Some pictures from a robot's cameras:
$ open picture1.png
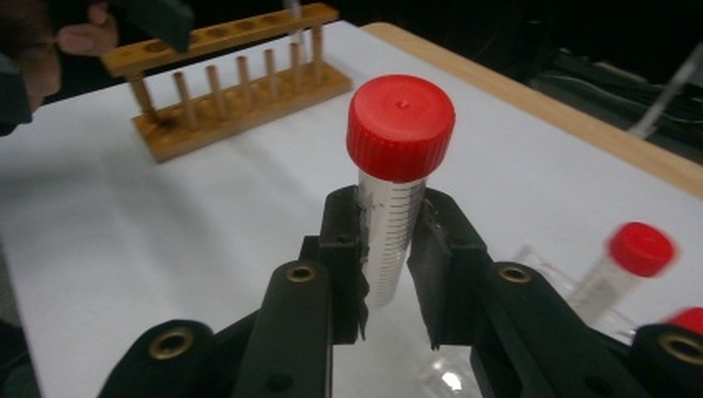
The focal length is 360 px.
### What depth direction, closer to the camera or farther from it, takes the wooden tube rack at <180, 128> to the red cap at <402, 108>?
closer

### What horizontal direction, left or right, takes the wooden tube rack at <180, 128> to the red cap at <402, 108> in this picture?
right

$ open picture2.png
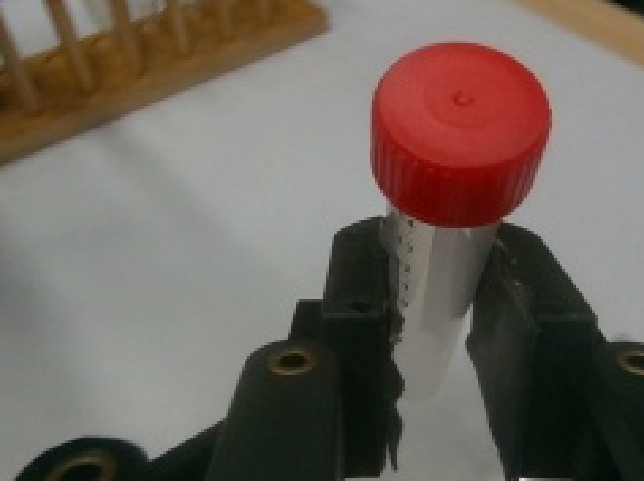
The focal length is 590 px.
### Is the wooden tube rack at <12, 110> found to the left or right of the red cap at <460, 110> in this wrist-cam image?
left

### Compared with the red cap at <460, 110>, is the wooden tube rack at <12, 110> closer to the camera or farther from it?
farther

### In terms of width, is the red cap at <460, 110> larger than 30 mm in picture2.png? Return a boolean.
false

